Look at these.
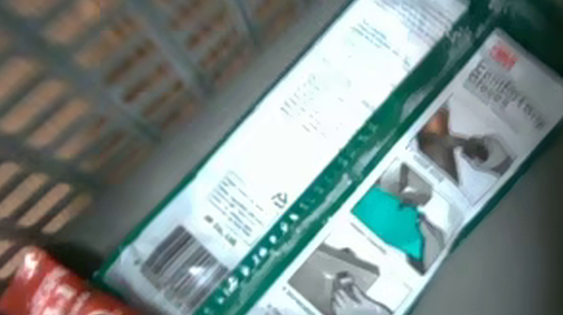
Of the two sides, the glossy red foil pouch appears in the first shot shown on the left.
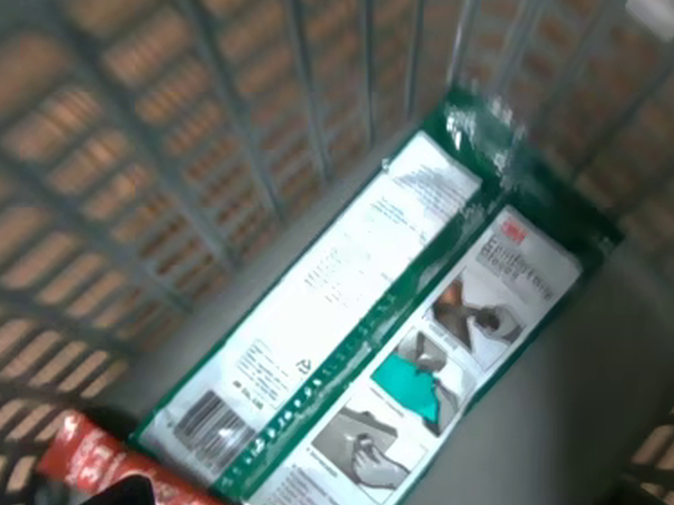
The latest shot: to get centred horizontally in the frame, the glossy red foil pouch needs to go right.
